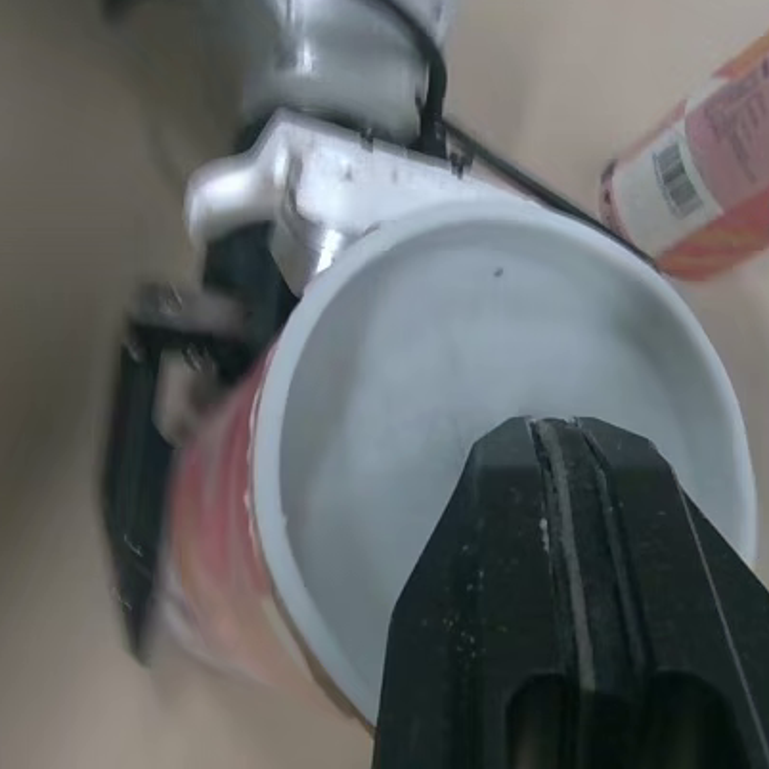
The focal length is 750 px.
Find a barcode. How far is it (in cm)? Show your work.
Position in the image: (681, 192)
Edge pixels: (663, 150), (689, 213)
Apparent span = √((689 - 663)² + (213 - 150)²) = 68 px
Actual span ≈ 2.6 cm
Distance = focal length × actual span / apparent span = 750 × 2.6 / 68 = 28.7 cm
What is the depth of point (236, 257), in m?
0.163
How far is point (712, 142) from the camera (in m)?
0.256
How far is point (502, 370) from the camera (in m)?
0.111
